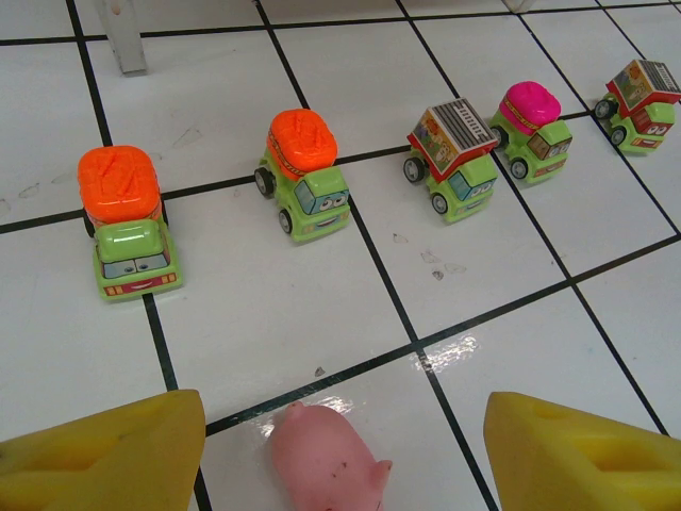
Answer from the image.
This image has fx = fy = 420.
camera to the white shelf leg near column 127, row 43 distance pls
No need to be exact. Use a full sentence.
The z-distance from the camera to the white shelf leg near column 127, row 43 is 19 centimetres.

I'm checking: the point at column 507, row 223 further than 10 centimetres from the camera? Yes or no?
Yes.

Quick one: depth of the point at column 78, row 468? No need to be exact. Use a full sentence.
The range from the camera to the point at column 78, row 468 is 7 centimetres.

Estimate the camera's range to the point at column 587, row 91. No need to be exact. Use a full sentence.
From the viewpoint of this photo, the point at column 587, row 91 is 30 centimetres away.

